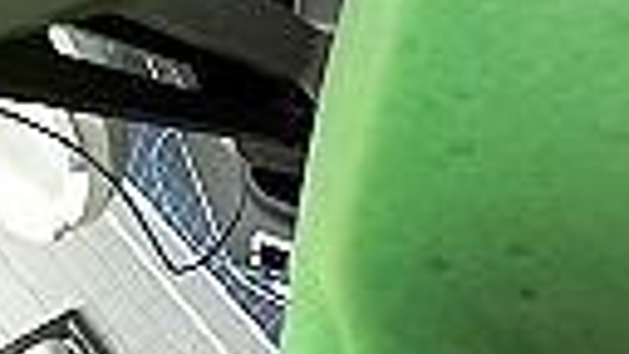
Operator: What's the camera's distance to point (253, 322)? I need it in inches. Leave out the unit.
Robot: 45.7
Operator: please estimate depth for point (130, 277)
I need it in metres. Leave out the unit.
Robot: 1.143
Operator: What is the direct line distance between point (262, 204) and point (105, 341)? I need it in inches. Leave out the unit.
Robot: 31.3
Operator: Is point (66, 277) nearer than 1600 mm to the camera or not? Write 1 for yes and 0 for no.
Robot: 1
